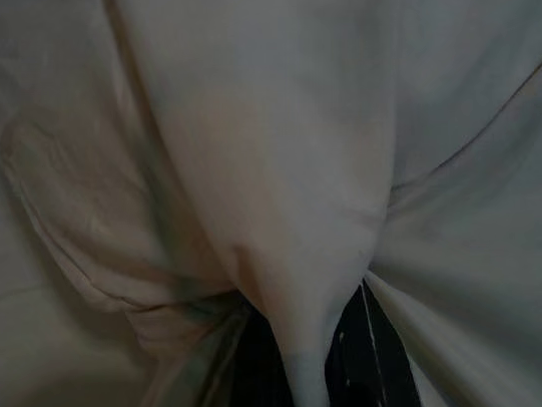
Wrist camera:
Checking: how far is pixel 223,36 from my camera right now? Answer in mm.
73 mm from the camera.
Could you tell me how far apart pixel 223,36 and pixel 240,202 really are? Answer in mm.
It comes to 30 mm.
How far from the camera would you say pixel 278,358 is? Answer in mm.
I'd say 67 mm.
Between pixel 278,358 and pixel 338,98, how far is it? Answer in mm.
approx 49 mm
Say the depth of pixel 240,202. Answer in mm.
Maybe 68 mm.
